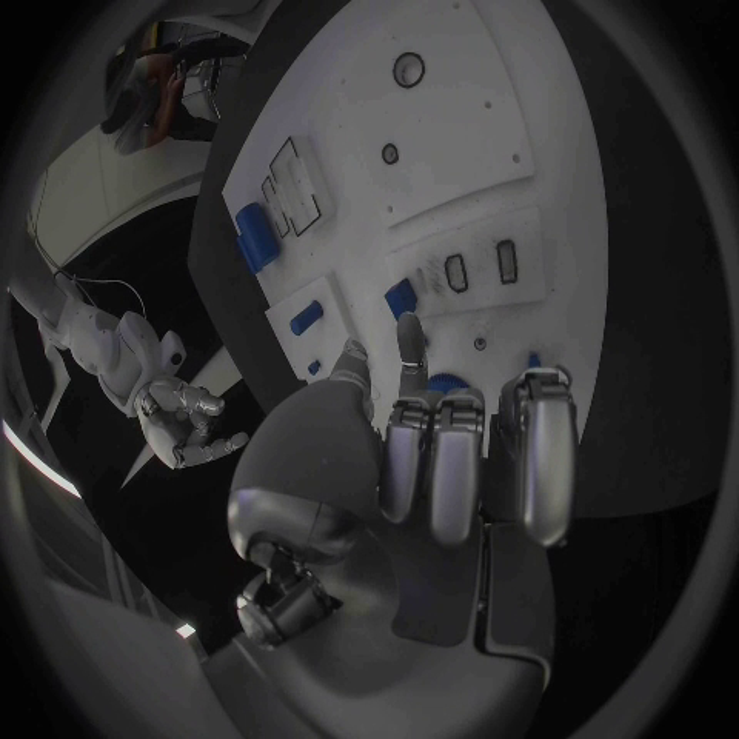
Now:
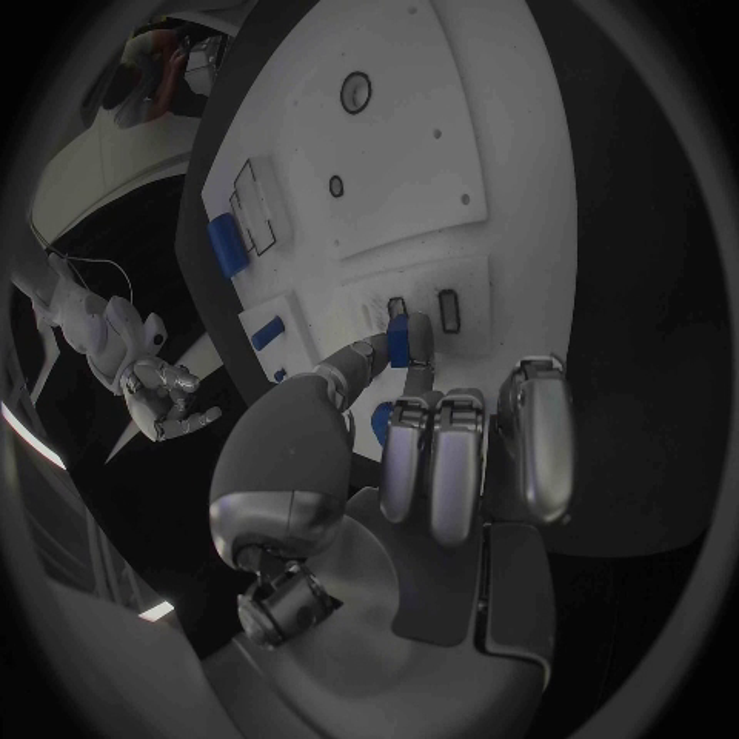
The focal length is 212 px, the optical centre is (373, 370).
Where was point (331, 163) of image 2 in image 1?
[385, 133]
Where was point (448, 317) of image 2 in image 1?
[506, 268]
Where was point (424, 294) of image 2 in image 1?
[482, 248]
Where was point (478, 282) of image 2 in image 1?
[531, 231]
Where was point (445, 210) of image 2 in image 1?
[499, 168]
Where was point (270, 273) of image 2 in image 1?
[305, 258]
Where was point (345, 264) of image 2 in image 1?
[396, 232]
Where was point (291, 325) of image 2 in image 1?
[331, 307]
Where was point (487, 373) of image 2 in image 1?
[540, 322]
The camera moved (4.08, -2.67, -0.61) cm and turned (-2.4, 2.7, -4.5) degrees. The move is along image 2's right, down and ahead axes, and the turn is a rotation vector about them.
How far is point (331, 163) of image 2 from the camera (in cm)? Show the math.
Match in image 1: (385, 133)
Lens distortion: too large to triangulate
Depth ≈ 11.2 cm
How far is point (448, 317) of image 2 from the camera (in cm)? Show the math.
Match in image 1: (506, 268)
Lens distortion: too large to triangulate
Depth ≈ 12.8 cm
